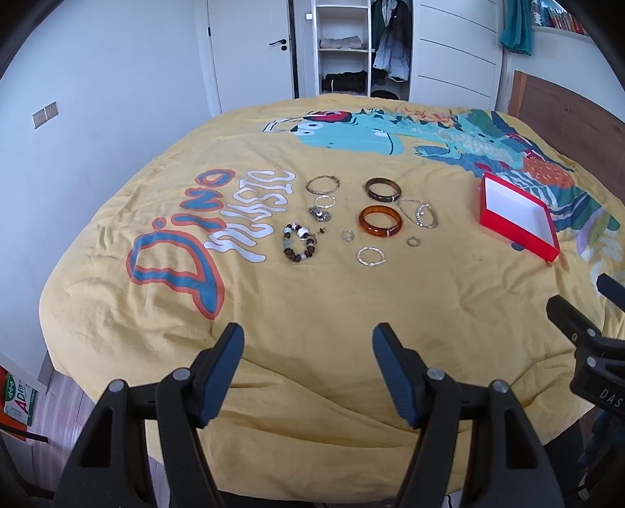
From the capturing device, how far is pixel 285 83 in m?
1.705

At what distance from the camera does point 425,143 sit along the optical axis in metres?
0.663

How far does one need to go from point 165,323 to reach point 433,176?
608 millimetres

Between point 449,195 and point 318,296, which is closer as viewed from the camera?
point 318,296

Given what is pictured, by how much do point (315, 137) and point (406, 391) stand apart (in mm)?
732

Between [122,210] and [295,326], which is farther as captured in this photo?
[122,210]

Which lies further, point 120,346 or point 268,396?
point 120,346

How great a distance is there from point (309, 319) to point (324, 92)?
1.852m

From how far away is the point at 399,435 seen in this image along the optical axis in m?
0.178

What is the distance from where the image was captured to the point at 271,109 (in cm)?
104.4

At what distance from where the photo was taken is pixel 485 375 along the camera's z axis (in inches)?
8.01

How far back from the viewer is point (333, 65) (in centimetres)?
155.7

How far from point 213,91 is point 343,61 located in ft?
4.267

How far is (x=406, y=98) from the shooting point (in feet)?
4.647

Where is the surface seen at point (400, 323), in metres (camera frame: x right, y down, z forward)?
(0.104, 0.081, 0.261)

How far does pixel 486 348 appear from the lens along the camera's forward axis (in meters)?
0.226

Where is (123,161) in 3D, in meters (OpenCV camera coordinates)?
(-1.236, -0.629, 1.136)
